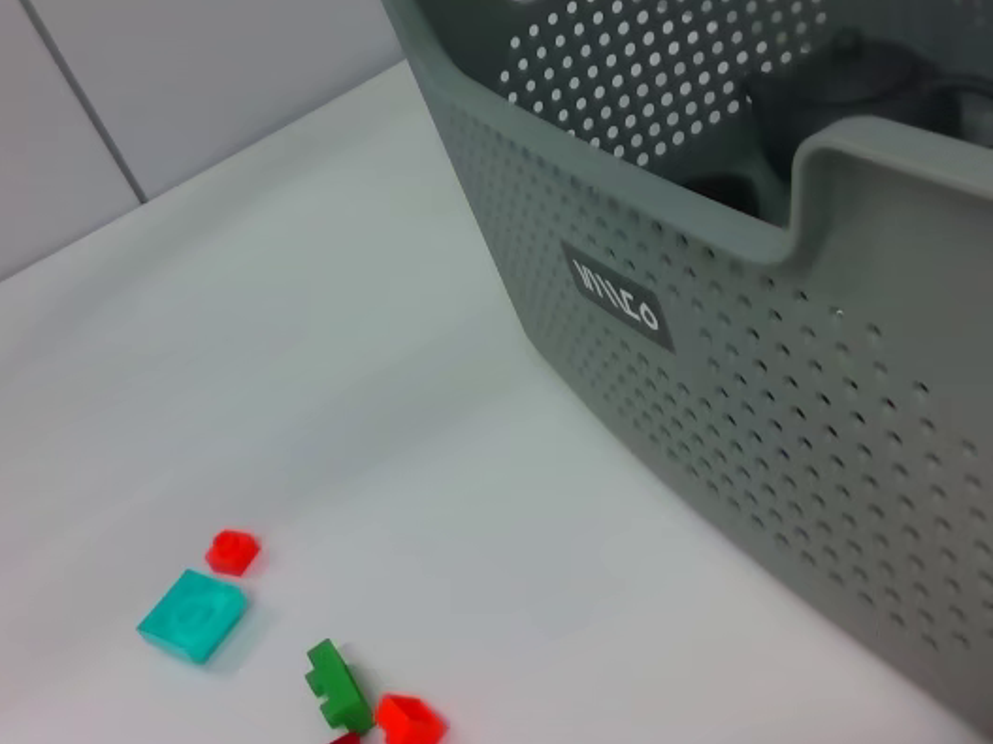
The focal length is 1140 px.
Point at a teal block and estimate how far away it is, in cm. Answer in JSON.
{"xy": [204, 607], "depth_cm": 43.7}
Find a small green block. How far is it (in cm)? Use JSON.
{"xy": [345, 711], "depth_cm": 37.0}
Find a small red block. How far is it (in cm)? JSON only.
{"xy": [232, 550], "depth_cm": 45.8}
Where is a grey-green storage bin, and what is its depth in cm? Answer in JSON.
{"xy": [794, 368], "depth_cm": 26.5}
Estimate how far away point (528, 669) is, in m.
0.369
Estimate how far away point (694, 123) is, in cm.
52.5
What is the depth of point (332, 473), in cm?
48.9
